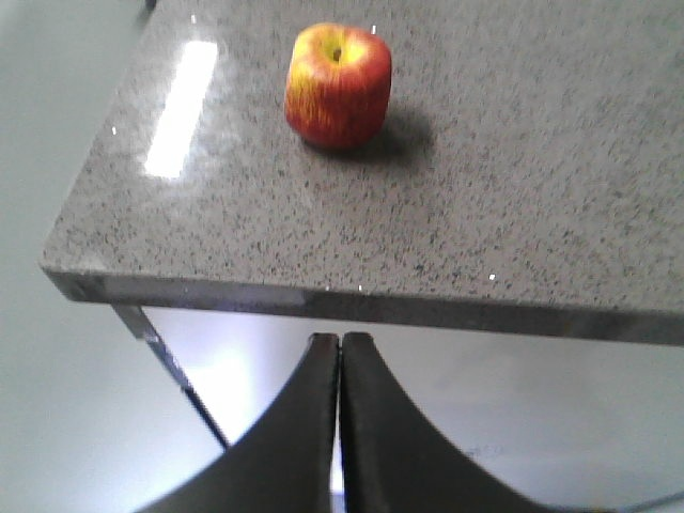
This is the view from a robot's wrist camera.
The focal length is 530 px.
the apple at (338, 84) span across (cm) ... 5.9
